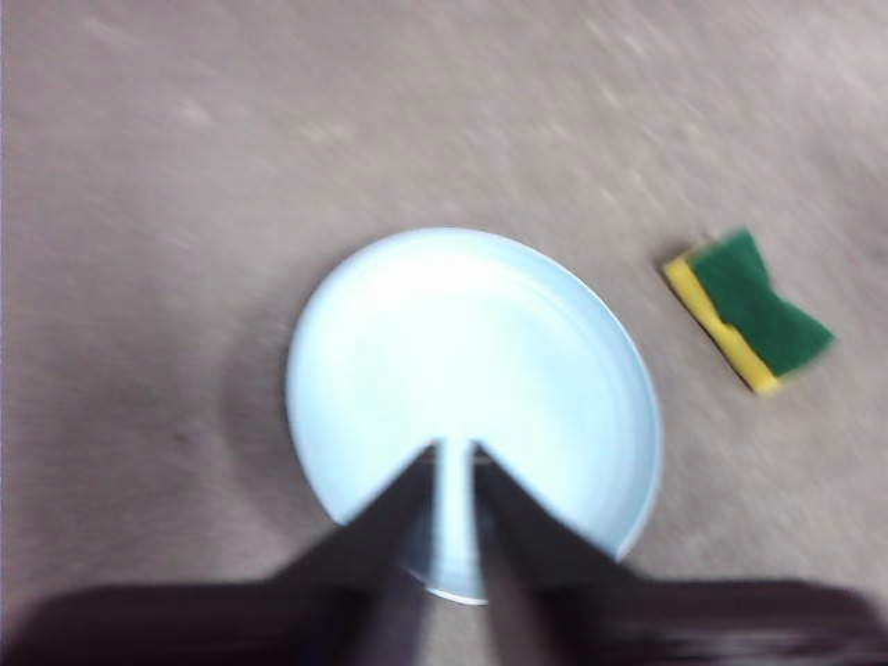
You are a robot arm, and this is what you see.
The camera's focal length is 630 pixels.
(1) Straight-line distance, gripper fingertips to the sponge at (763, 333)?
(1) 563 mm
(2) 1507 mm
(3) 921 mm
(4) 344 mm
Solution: (4) 344 mm
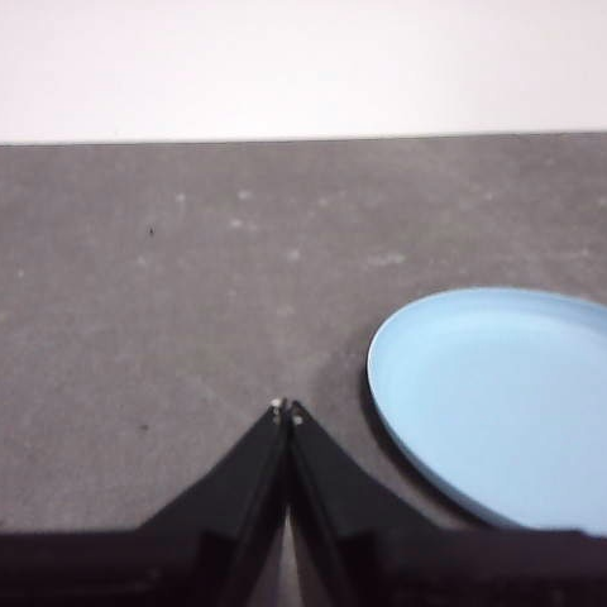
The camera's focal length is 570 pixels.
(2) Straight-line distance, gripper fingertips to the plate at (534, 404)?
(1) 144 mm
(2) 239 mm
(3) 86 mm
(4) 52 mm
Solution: (2) 239 mm
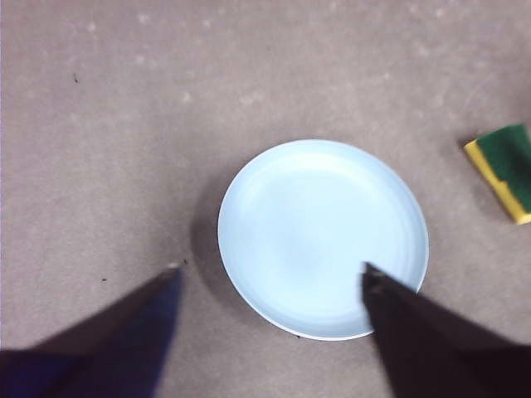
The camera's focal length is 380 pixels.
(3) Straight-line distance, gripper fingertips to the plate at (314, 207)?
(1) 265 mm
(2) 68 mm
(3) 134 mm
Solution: (1) 265 mm
